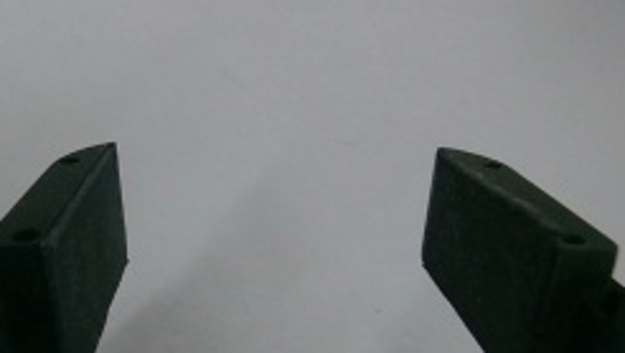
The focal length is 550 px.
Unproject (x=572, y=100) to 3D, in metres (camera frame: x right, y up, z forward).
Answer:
(0.100, 0.029, 0.230)

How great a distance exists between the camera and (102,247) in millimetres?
91

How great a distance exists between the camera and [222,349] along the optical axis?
13.1cm

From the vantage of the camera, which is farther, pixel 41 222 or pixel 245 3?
pixel 245 3

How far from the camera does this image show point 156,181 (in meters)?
0.153

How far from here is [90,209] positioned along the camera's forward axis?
85 millimetres

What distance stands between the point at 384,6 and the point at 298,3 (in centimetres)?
3.8

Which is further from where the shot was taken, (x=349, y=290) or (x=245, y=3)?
(x=245, y=3)

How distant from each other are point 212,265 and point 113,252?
0.049 m

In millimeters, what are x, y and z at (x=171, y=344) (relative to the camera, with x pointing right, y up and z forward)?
(-34, -40, 128)

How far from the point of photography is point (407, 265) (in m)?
0.161

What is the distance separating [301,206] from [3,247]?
10.1 cm

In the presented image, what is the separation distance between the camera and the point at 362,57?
0.210 metres

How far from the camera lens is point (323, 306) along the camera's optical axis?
0.146 meters

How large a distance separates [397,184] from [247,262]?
0.189 ft

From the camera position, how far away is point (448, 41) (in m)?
0.231

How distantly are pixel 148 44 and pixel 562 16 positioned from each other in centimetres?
18.8

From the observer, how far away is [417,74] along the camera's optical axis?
21.3 centimetres

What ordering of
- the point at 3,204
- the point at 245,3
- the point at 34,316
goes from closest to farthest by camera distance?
1. the point at 34,316
2. the point at 3,204
3. the point at 245,3

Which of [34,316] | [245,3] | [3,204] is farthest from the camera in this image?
[245,3]

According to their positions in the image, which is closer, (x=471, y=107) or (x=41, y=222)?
(x=41, y=222)

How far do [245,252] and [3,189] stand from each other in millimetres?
67

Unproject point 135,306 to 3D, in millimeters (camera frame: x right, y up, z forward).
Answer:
(-43, -32, 130)
